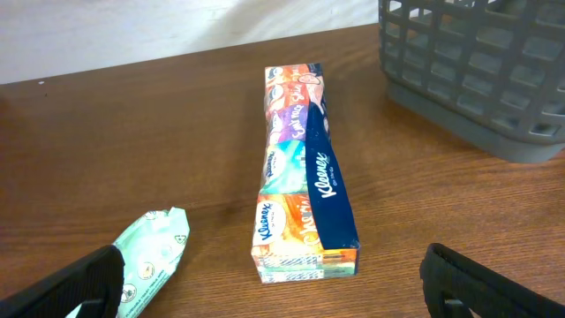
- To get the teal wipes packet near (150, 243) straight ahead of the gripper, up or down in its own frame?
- down
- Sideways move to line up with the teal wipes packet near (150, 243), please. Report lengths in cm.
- left 11cm
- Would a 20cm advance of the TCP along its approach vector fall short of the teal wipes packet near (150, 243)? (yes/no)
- no
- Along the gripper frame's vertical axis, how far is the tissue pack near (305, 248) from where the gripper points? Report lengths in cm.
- down 7cm
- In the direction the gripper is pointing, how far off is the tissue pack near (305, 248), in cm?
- 8cm
